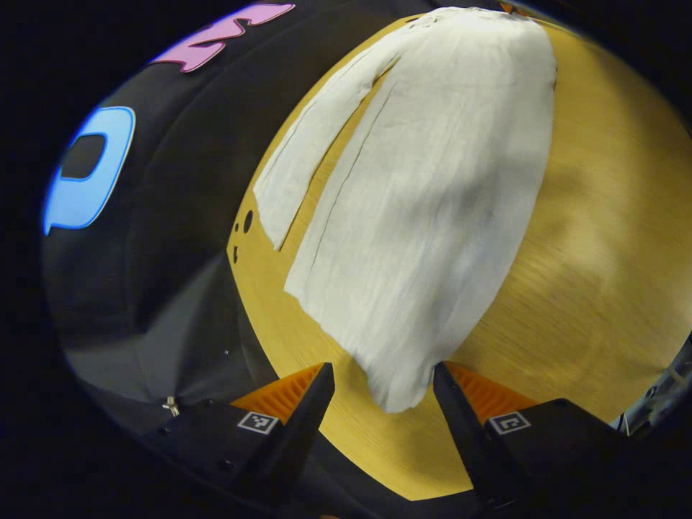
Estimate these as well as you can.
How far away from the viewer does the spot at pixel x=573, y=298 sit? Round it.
8 cm.
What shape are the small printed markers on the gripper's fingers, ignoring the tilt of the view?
They are square.
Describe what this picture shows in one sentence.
A white garment that looks like a pair of trousers lies on a yellowish wooden surface, with two dark gripper fingers reaching toward its lower end.
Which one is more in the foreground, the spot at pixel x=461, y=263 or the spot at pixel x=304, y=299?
The spot at pixel x=461, y=263.
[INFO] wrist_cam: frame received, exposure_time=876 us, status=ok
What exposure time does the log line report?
876 us
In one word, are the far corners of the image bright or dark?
Dark
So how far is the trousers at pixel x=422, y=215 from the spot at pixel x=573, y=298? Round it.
12 cm.
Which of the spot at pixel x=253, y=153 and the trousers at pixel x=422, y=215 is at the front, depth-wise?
The trousers at pixel x=422, y=215.
